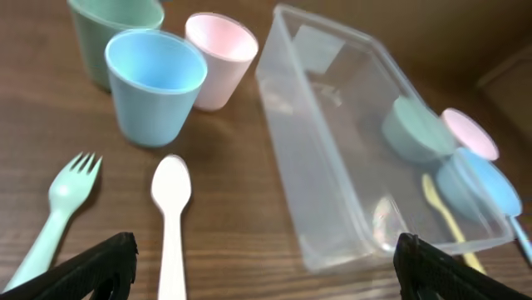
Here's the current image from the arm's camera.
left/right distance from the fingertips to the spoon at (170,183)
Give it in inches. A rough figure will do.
3 inches left.

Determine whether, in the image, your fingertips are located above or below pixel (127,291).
Above.

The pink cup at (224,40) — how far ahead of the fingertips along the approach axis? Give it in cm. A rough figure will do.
26 centimeters.

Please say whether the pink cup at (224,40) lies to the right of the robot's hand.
No.

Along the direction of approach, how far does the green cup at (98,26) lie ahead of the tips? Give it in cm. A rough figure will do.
17 centimeters.

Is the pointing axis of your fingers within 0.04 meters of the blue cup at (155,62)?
No.

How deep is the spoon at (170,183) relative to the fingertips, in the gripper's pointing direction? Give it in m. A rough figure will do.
0.13 meters.

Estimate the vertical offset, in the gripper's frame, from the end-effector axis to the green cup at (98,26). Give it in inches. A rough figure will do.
3 inches up.

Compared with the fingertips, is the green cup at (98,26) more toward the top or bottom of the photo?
Top.

